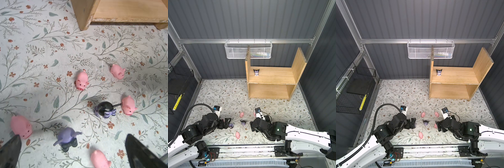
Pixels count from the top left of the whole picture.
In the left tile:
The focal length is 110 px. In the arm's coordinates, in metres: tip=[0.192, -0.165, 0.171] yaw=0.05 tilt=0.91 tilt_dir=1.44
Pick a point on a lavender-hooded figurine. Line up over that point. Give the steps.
Lavender-hooded figurine: pixel (67, 137)
Spot straight below the gripper: (57, 135)
Gap right in the image ~ 0.017 m
Gap up in the image ~ -0.003 m
Image right, in the arm's axes = (cos(yaw), sin(yaw)) = (cos(0.05), sin(0.05)) = (0.999, 0.050)
Image up, in the arm's axes = (-sin(yaw), cos(yaw)) = (-0.050, 0.999)
Move = gap right * image right + gap up * image up = 0.017 * (0.999, 0.050) + (-0.003) * (-0.050, 0.999) = (0.017, -0.002) m
Goal = tip + move = (0.192, -0.165) + (0.017, -0.002) = (0.209, -0.167) m
Length of the move = sqrt(0.017**2 + (-0.002)**2) = 0.017 m
Lined up to begin with (within 0.02 m)? 0.017 < 0.02, so yes
